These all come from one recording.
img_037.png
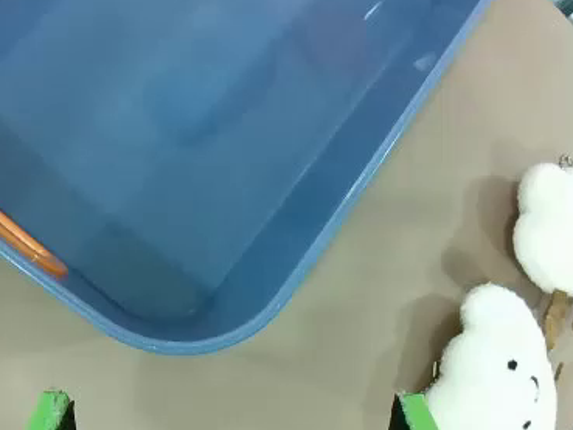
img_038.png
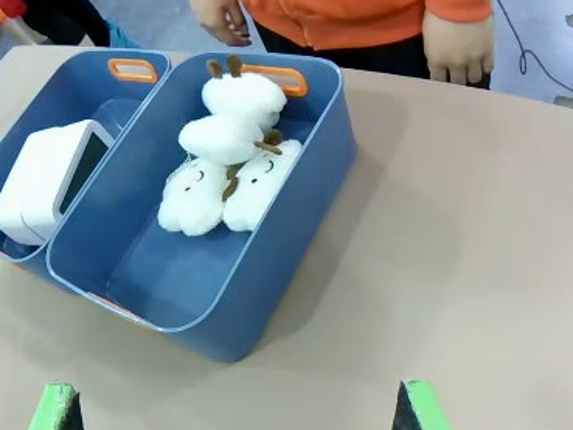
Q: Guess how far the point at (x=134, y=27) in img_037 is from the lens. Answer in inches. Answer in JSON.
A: {"answer_in": 10.1}
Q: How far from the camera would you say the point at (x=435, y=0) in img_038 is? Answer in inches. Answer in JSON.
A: {"answer_in": 22.6}
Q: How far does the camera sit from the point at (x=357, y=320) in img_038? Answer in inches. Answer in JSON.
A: {"answer_in": 17.9}
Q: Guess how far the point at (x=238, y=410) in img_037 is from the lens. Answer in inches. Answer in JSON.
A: {"answer_in": 9.7}
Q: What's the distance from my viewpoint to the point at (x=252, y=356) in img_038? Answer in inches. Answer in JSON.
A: {"answer_in": 18.4}
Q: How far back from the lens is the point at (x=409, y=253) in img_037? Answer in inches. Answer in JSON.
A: {"answer_in": 11.2}
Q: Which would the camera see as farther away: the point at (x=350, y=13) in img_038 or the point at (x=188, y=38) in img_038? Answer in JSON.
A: {"answer": "point at (x=188, y=38) in img_038"}
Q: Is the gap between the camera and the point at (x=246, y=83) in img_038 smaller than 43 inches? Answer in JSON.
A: {"answer": true}
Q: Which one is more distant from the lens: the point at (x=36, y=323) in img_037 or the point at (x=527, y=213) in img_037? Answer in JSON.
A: {"answer": "point at (x=527, y=213) in img_037"}
